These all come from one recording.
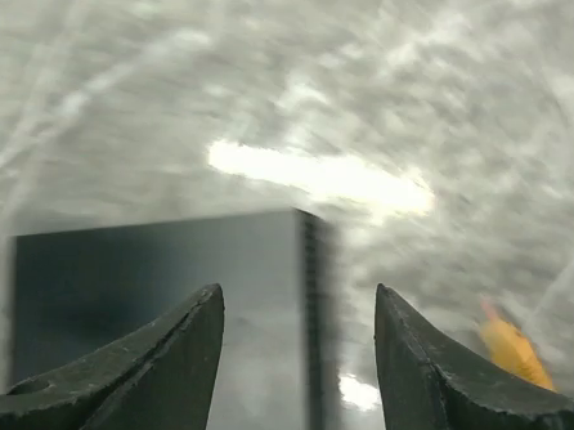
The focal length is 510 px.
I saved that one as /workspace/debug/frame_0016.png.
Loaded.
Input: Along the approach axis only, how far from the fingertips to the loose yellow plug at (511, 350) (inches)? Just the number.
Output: 0.3
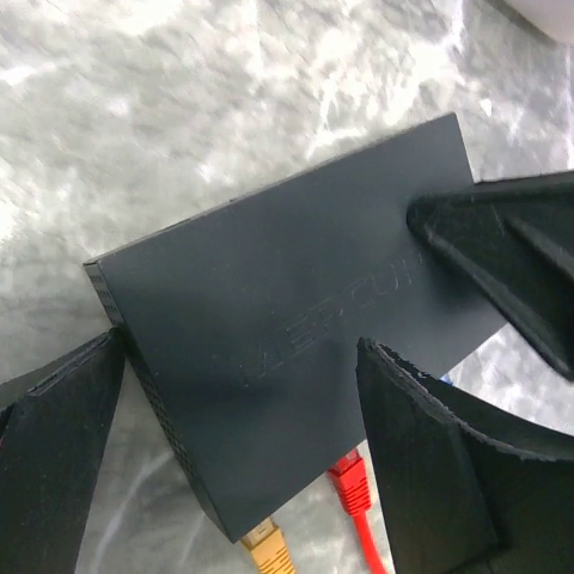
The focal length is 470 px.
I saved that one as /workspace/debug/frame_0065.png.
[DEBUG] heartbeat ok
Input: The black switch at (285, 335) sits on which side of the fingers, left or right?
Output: right
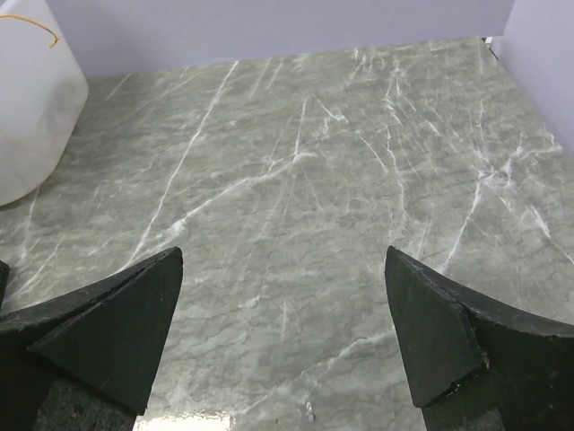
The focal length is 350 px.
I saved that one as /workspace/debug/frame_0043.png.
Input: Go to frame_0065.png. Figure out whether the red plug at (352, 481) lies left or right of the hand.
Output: right
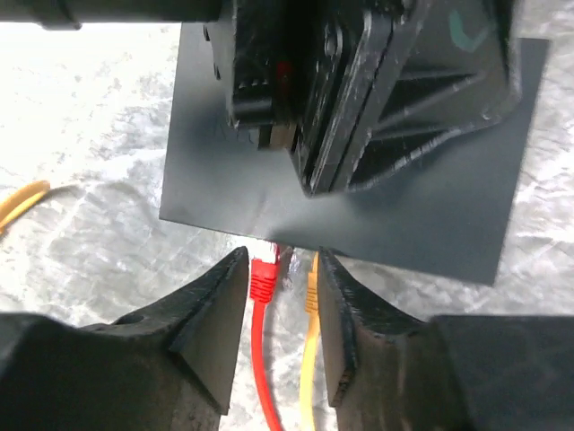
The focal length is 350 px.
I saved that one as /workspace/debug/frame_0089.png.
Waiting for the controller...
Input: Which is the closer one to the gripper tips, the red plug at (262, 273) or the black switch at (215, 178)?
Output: red plug
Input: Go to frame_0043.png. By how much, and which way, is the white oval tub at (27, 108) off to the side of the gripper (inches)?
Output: 9.4 to the left
